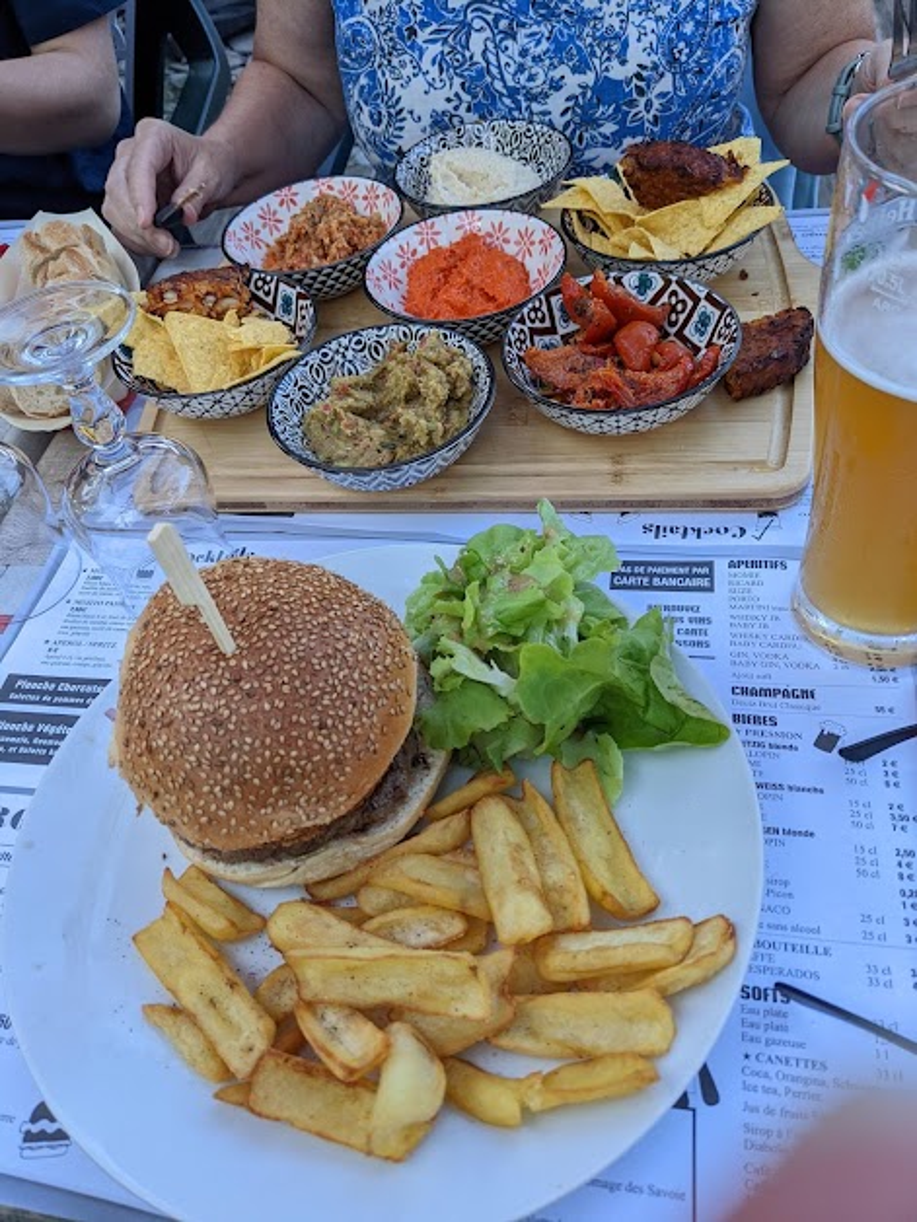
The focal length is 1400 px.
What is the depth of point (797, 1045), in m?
0.457
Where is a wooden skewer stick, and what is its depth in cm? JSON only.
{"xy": [187, 580], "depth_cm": 46.4}
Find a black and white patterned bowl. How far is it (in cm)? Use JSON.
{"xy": [682, 325], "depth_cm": 68.1}
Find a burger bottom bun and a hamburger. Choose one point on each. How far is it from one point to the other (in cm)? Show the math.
Burger bottom bun: at (337, 847), depth ≈ 51.0 cm
Hamburger: at (275, 726), depth ≈ 48.9 cm
Offset across the image ≈ 5.0 cm
Depth offset = 51.0 - 48.9 = 2.1 cm
Total distance = √(offset across the image² + depth offset²) = √(5.0² + 2.1²) = 5.4 cm
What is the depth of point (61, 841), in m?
0.533
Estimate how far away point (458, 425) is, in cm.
66.0
